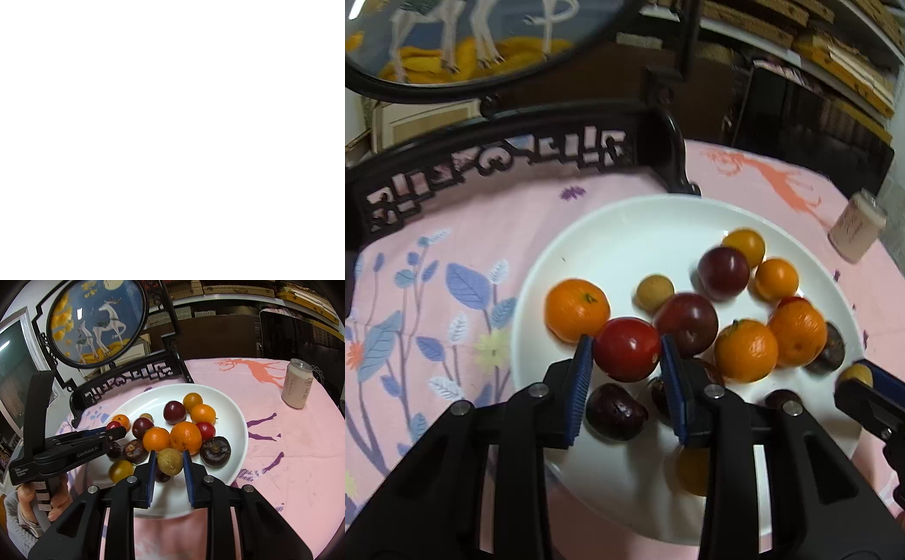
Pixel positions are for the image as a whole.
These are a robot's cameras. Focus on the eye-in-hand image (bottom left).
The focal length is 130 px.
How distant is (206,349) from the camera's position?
0.868 m

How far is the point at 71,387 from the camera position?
0.334m

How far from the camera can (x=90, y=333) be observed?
24.4 centimetres

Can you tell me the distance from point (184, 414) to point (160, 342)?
0.957 meters

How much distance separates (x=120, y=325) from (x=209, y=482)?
0.365 m

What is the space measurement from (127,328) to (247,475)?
389 mm

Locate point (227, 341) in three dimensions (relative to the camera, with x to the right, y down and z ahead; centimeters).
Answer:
(40.9, -56.9, 76.1)

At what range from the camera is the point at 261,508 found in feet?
0.155

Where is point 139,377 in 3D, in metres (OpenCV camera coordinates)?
(-0.090, -0.124, 0.359)

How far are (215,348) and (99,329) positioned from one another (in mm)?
839

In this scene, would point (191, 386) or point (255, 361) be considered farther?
point (255, 361)

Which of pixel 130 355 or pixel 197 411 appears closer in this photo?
pixel 197 411

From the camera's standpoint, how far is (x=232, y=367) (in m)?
0.344

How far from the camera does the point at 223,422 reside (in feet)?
0.652

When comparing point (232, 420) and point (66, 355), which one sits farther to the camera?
point (66, 355)

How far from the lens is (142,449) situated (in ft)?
0.621

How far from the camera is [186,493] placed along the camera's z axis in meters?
0.144

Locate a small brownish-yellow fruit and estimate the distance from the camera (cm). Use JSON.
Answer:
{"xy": [169, 461], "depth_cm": 11.1}
